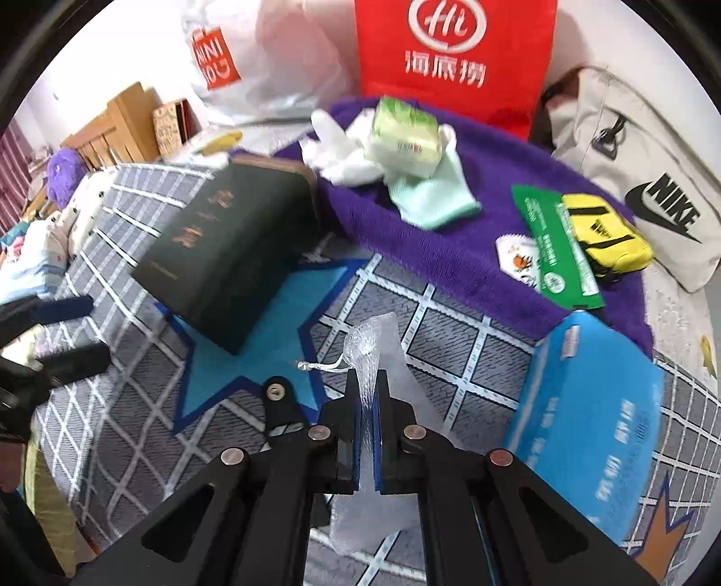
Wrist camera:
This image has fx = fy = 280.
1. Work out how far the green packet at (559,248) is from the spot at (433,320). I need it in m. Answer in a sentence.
A string stretched from the green packet at (559,248) to the spot at (433,320) would measure 0.121 m.
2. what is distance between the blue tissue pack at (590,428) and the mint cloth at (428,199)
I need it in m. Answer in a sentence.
The distance of the blue tissue pack at (590,428) from the mint cloth at (428,199) is about 0.182 m.
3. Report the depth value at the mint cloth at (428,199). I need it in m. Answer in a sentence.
The image puts the mint cloth at (428,199) at a depth of 0.194 m.
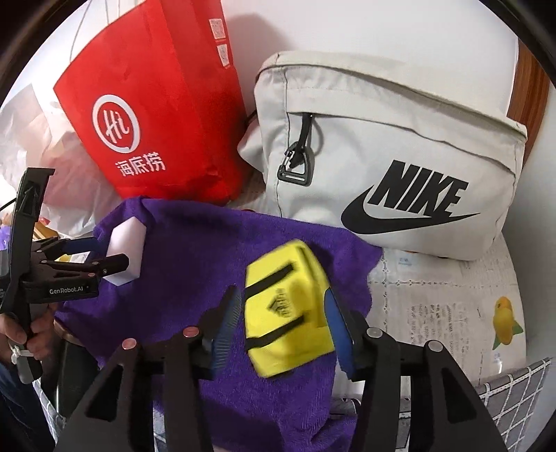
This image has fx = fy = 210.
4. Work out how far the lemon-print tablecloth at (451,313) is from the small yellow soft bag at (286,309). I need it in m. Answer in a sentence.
A string stretched from the lemon-print tablecloth at (451,313) to the small yellow soft bag at (286,309) would measure 0.173 m.
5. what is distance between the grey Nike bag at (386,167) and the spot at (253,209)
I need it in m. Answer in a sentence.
The distance of the grey Nike bag at (386,167) from the spot at (253,209) is about 0.172 m.
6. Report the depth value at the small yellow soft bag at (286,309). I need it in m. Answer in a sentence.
The image puts the small yellow soft bag at (286,309) at a depth of 0.161 m.
